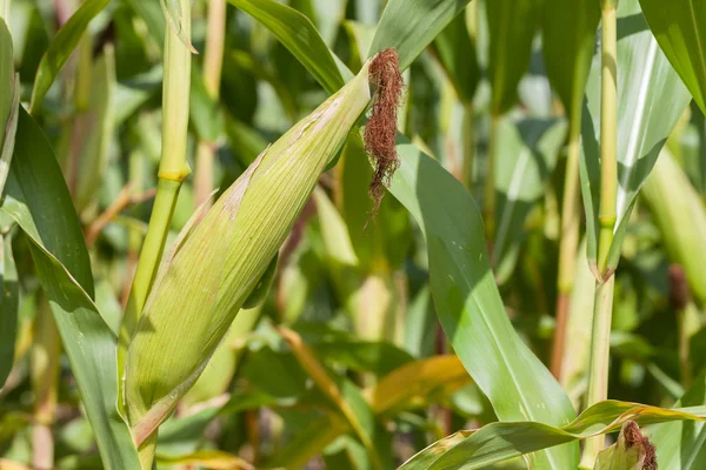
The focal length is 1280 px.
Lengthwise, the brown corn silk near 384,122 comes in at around 9.8 centimeters.
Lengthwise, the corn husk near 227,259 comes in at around 24.1 centimeters.
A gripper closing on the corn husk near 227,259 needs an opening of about 5.1 centimeters.
